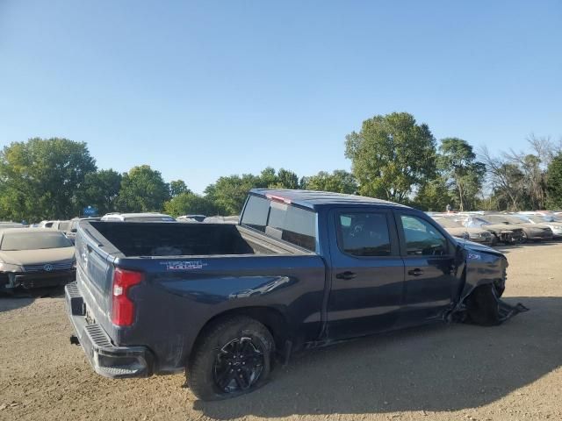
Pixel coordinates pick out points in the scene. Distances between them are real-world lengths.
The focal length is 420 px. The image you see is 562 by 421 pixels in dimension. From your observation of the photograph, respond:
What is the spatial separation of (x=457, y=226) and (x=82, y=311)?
1710 cm

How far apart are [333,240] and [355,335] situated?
3.42ft

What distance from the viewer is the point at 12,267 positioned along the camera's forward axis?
8031mm

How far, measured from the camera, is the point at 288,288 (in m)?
3.78

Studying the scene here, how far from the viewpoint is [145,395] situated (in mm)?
3768

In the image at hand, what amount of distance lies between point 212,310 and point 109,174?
76.7 metres

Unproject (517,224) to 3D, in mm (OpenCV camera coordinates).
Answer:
(11694, 716, 20938)

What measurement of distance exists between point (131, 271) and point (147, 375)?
2.77 feet

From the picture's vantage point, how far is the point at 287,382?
4.03m

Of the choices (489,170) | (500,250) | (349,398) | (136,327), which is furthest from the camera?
(489,170)

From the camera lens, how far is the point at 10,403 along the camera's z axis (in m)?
3.54

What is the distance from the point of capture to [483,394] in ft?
12.6

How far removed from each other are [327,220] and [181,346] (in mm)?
1810

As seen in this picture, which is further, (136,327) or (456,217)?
(456,217)

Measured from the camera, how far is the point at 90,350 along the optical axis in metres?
3.39

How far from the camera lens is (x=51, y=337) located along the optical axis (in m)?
5.33

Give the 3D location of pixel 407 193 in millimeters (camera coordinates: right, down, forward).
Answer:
(15799, -2147, 53125)

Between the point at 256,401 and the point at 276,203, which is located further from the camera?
the point at 276,203

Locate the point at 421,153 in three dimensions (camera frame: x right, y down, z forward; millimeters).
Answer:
(17629, -7085, 53000)

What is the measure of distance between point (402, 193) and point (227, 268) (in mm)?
51265

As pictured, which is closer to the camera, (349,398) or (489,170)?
(349,398)

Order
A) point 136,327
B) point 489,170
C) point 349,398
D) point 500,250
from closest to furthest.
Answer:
point 136,327 < point 349,398 < point 500,250 < point 489,170

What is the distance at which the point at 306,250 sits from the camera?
4.16 meters
